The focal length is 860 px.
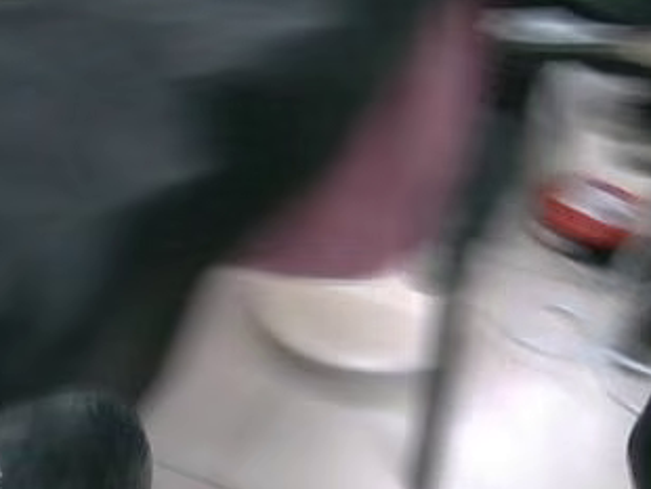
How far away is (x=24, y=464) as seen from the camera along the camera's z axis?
73mm

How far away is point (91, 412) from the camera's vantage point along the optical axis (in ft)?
0.29

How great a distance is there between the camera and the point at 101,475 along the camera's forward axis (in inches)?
3.49

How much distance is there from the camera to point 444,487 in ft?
3.18

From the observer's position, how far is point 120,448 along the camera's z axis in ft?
0.31

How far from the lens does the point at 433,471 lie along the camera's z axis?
985 mm
